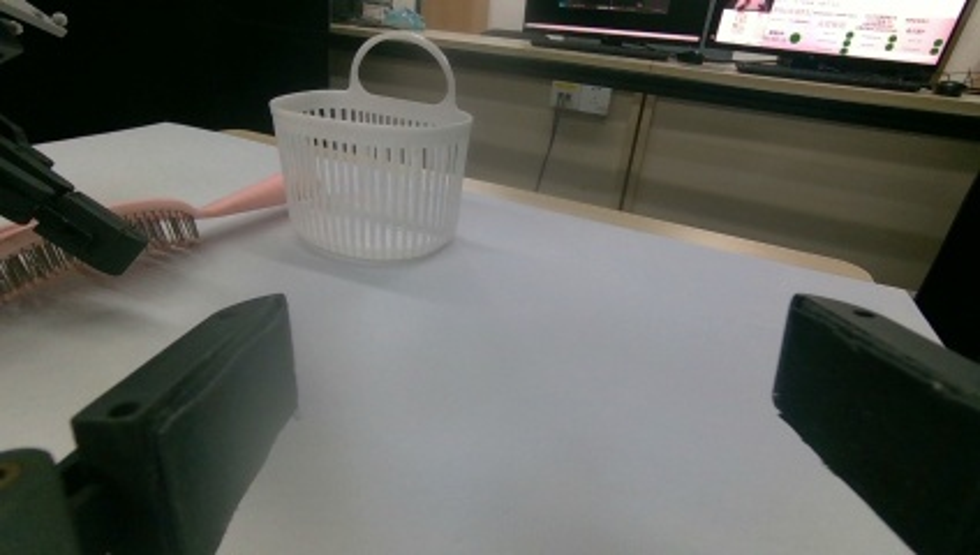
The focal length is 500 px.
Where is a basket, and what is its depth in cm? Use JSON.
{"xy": [373, 149], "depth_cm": 30.0}
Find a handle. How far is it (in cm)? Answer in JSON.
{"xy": [396, 35], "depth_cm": 35.7}
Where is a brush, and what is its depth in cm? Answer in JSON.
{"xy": [165, 218], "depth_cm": 31.9}
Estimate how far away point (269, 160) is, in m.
0.53
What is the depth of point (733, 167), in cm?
139.2
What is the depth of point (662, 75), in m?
1.34
